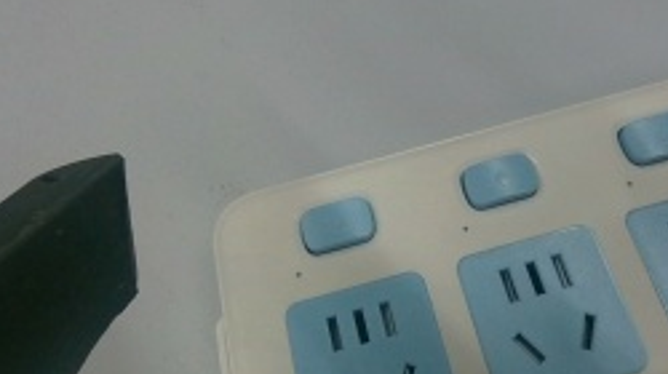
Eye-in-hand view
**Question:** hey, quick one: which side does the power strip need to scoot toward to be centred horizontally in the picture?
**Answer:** left

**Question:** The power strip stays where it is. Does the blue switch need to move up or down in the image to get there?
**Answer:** down

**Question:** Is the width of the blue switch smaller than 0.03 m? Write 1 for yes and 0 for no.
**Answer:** 1

